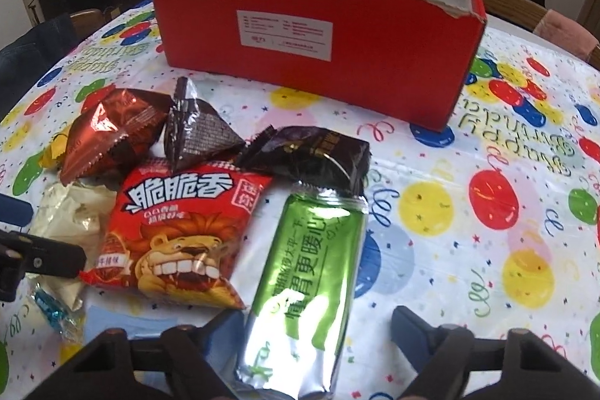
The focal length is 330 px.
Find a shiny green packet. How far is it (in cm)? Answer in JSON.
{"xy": [299, 314], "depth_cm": 14.6}
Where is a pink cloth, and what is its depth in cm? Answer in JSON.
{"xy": [553, 29], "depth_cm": 52.1}
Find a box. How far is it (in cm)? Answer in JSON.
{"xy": [379, 29], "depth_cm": 18.4}
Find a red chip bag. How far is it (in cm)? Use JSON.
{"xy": [173, 239], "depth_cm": 15.0}
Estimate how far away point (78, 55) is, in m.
0.32
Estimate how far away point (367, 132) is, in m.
0.23
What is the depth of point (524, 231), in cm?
19.8
